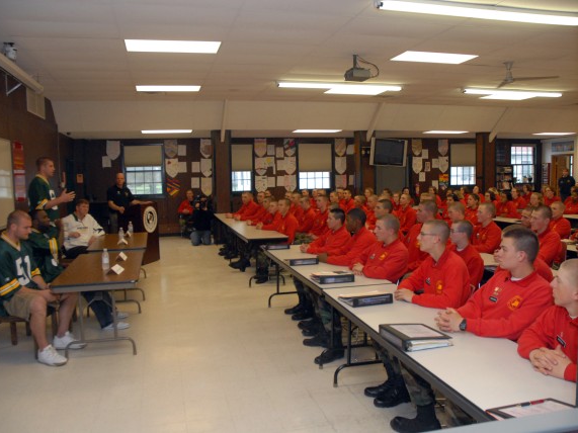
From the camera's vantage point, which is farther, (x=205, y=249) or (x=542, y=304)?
(x=205, y=249)

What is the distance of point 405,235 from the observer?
7.94 meters

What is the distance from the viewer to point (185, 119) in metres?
10.4

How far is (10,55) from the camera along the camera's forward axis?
17.4ft

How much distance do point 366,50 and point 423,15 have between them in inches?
54.0

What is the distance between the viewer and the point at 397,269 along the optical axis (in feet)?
13.7

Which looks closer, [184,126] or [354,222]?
[354,222]

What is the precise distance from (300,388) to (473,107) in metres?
9.92

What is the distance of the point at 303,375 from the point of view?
385cm

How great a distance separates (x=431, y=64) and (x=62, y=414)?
610cm

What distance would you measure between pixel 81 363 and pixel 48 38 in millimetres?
3362

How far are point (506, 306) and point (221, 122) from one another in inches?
346

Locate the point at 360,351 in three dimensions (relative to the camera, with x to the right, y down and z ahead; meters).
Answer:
(0.64, 1.21, 4.34)

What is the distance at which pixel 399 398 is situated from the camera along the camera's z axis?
10.8 ft

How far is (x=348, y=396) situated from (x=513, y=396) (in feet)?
5.86

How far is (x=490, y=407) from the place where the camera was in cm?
178

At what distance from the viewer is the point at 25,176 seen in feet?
23.2

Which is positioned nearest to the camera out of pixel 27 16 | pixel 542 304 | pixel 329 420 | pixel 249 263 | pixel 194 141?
pixel 542 304

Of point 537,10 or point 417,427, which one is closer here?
point 417,427

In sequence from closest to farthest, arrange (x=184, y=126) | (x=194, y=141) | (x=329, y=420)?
(x=329, y=420) → (x=184, y=126) → (x=194, y=141)

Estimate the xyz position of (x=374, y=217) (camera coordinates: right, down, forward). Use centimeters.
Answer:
(153, 1, 869)

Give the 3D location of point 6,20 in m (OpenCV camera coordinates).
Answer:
(-2.63, -1.82, 4.48)

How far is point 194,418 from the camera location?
3208 mm
